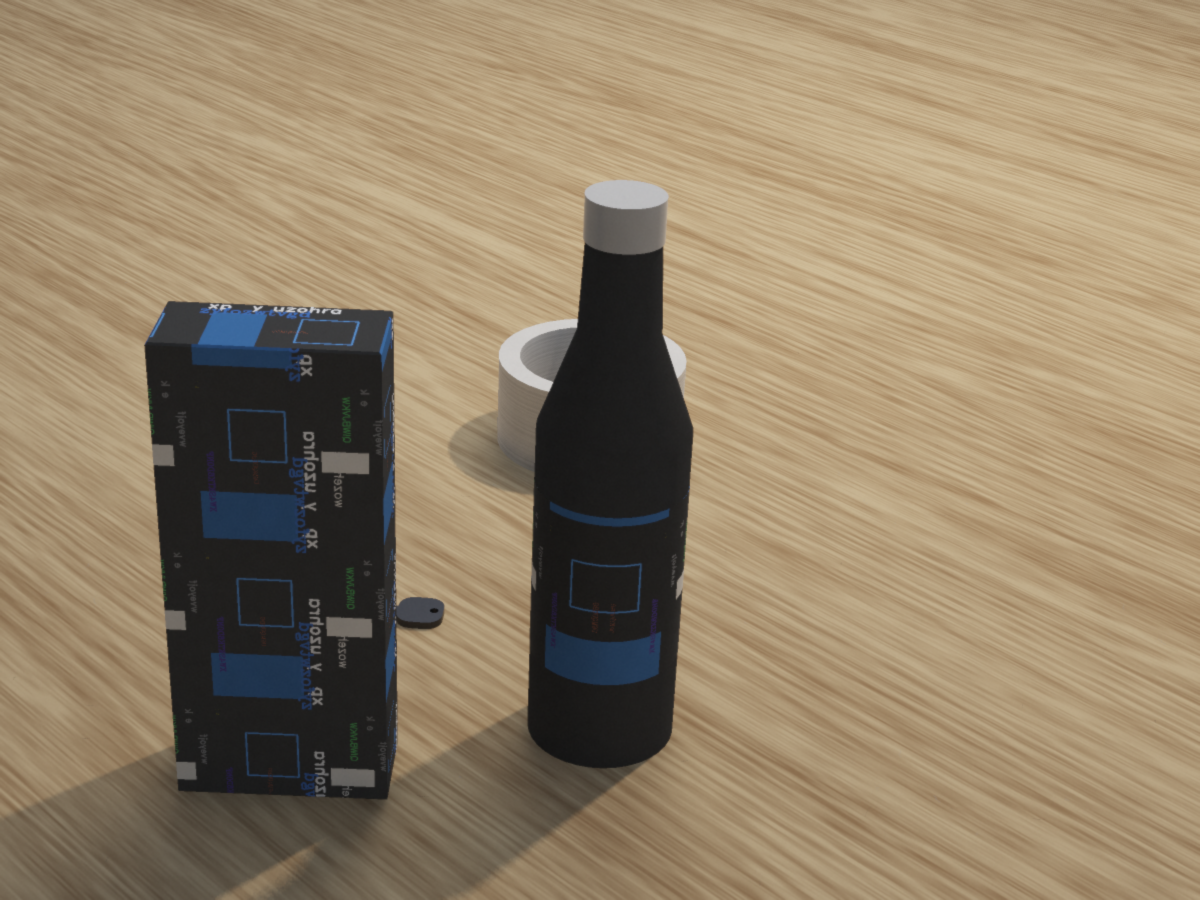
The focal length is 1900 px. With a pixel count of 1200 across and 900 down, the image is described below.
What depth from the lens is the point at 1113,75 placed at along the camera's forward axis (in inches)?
65.81

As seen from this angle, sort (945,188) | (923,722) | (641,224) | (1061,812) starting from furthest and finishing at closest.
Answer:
1. (945,188)
2. (923,722)
3. (1061,812)
4. (641,224)

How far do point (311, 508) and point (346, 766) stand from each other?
11.3 centimetres

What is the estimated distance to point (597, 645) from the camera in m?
0.733

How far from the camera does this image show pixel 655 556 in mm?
721

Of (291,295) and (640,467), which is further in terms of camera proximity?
(291,295)

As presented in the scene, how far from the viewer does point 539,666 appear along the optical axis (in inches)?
29.72

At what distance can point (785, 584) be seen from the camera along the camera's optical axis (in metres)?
0.891

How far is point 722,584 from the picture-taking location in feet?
2.915

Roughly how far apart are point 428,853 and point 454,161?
2.557 feet

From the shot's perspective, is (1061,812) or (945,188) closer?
(1061,812)

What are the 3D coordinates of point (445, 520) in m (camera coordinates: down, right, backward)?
(0.034, -0.076, -0.931)

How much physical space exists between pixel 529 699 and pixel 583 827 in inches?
2.63

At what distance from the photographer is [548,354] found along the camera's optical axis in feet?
3.361

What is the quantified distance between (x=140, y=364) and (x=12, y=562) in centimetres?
21.7

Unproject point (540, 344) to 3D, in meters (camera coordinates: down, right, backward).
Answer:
(-0.056, -0.032, -1.017)

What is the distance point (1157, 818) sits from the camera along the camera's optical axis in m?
0.747
